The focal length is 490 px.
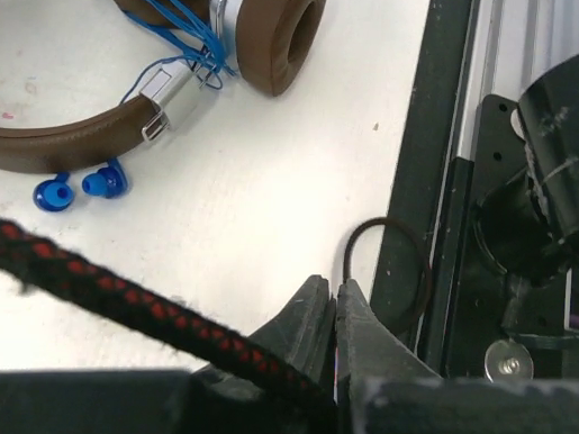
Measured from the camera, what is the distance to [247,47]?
10.39 inches

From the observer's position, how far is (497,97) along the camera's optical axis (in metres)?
0.323

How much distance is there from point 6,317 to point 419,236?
0.720 ft

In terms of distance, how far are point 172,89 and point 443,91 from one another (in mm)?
184

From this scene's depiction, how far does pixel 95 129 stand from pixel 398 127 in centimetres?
17.7

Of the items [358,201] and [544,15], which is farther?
[544,15]

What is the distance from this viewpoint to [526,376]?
9.96 inches

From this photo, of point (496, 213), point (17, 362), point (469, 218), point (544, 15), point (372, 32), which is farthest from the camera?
point (544, 15)

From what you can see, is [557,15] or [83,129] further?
[557,15]

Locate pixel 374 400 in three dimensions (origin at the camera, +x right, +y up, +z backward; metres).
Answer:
(0.006, -0.012, -0.032)

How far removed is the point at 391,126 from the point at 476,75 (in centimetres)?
8.4

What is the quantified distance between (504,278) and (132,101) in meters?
0.224

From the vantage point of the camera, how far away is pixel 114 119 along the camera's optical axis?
251 mm

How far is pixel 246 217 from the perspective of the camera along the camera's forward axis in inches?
10.94

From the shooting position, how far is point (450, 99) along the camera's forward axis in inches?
13.03

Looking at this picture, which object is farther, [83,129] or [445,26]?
[445,26]

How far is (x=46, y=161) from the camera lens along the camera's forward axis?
0.257m

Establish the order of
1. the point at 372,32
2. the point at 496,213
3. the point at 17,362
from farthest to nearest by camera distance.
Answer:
the point at 372,32 → the point at 496,213 → the point at 17,362

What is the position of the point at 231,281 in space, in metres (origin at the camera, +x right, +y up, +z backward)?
(-0.030, -0.034, -0.264)

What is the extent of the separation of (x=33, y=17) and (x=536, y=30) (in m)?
0.348

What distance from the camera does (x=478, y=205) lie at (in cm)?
28.5

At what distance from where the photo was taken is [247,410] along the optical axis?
43mm

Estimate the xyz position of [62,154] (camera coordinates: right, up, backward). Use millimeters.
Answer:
(-110, 30, -254)
